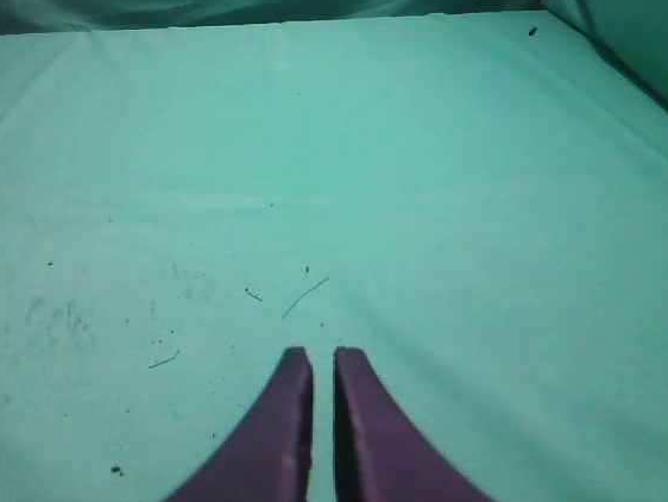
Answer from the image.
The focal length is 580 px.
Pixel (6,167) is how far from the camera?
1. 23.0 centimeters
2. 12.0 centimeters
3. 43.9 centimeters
3
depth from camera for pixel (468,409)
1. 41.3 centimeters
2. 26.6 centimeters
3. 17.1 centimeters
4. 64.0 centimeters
2
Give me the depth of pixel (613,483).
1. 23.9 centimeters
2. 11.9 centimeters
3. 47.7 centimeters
1
